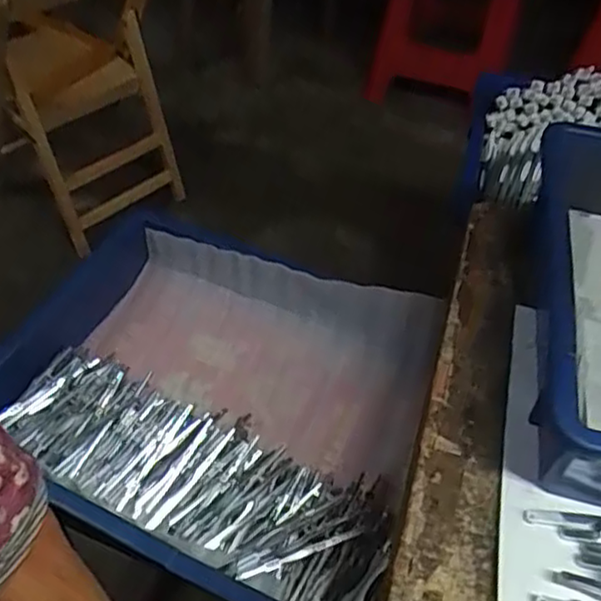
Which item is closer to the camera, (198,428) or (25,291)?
(198,428)

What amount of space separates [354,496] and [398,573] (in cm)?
17.8

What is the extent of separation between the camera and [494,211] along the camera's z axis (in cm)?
54.3

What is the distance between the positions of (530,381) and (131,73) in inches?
55.93

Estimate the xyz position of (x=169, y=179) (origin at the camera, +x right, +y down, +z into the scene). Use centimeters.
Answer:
(-33.0, -30.4, 165.8)

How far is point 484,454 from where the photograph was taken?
393 mm

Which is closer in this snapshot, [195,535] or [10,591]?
[10,591]

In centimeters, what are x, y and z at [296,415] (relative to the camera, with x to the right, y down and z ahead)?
(-0.4, 10.6, 61.7)

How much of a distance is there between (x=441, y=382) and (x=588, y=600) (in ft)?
0.467

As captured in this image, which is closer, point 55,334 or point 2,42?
point 2,42

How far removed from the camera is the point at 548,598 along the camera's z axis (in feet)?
1.100

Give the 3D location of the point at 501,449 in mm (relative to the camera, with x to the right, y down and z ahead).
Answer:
(116, 86, 393)

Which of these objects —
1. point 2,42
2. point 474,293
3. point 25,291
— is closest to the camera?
point 474,293

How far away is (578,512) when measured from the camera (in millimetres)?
370

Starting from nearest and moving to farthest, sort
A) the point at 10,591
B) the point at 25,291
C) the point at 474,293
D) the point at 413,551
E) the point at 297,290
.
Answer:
the point at 10,591, the point at 413,551, the point at 474,293, the point at 297,290, the point at 25,291

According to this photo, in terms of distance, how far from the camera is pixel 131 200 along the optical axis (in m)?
1.692

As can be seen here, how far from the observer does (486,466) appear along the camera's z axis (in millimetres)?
387

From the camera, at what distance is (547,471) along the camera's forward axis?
0.378 meters

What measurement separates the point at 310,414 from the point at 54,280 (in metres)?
1.539

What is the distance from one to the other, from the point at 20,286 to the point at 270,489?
1688 mm

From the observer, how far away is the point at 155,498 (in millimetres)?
518

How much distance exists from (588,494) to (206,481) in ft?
0.884

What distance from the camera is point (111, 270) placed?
1867 mm
